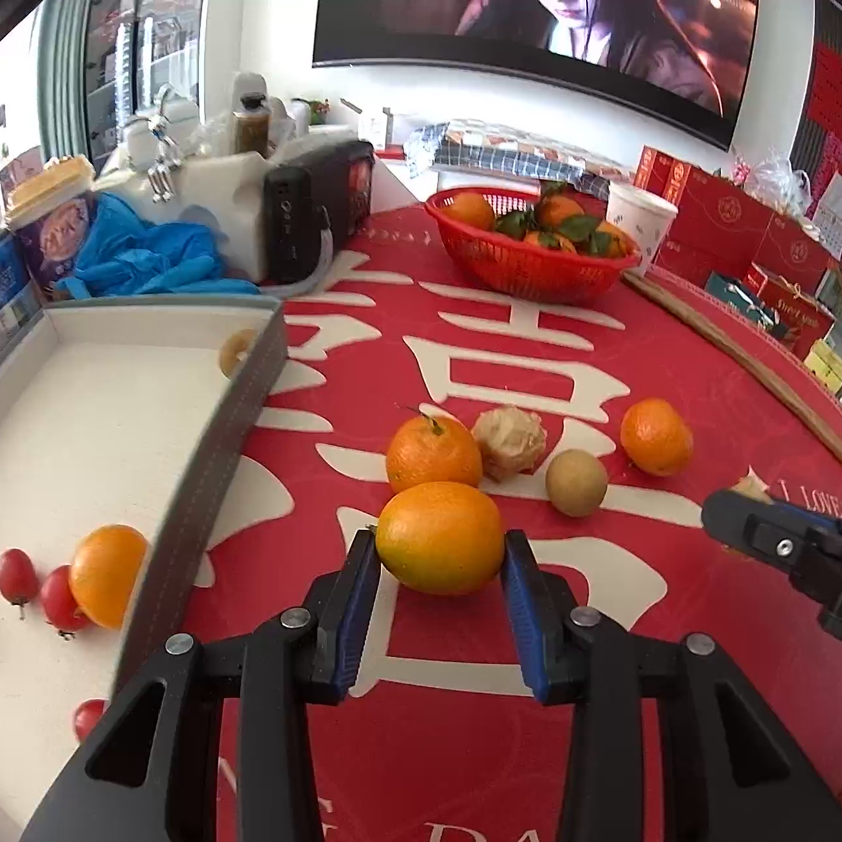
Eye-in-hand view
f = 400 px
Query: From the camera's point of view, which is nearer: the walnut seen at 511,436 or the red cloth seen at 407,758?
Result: The red cloth.
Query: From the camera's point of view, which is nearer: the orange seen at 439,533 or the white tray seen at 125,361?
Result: The orange.
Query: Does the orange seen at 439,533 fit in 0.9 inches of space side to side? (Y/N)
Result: N.
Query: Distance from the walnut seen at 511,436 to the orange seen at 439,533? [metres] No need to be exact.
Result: 0.06 metres.
